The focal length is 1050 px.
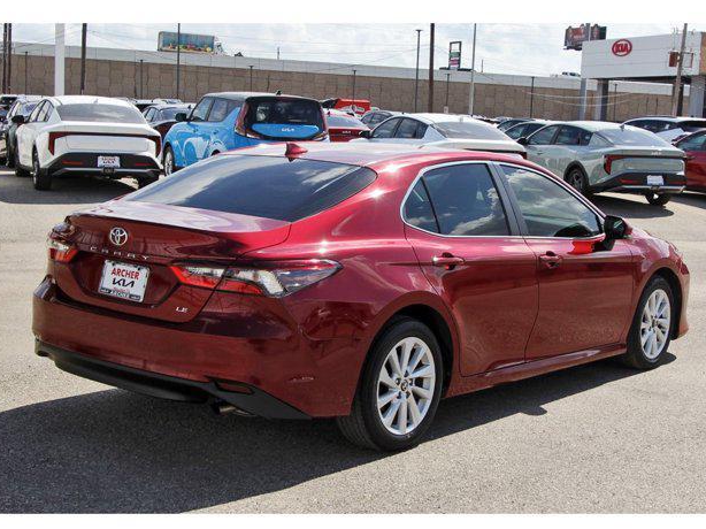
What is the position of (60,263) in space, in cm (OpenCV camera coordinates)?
(-149, 0, 534)

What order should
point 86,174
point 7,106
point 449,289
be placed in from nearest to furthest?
point 449,289, point 86,174, point 7,106

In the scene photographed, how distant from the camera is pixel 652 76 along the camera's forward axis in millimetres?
63047

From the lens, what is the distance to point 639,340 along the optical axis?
7355mm

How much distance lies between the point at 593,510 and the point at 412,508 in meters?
0.82

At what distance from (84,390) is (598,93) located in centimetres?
6802

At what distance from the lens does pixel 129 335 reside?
4908 millimetres

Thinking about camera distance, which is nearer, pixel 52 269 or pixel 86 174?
pixel 52 269

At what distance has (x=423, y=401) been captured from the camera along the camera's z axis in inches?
216

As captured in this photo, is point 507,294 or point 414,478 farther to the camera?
point 507,294

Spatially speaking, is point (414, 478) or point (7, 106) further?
point (7, 106)

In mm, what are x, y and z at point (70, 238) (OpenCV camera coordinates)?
(-1422, -130, 5290)

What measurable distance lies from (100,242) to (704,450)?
11.0 ft

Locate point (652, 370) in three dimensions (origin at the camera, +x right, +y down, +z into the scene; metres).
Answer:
(2.16, 0.77, 7.54)

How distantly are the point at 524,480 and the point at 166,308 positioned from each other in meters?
1.89

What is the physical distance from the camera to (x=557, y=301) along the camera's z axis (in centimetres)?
638

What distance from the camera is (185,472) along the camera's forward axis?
16.0 feet

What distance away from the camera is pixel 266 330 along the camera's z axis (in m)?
4.71

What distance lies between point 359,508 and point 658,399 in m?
2.94

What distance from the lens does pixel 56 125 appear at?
16.8 meters

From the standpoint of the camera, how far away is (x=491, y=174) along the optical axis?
6234 mm

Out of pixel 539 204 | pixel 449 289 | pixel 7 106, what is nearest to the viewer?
pixel 449 289

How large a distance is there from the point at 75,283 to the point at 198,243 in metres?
0.80
